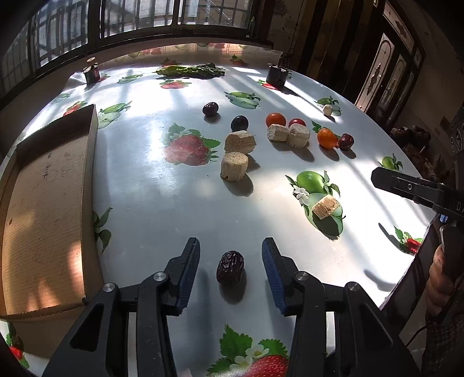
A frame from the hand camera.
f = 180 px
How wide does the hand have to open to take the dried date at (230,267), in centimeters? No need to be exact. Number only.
2

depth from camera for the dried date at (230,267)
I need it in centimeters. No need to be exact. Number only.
12

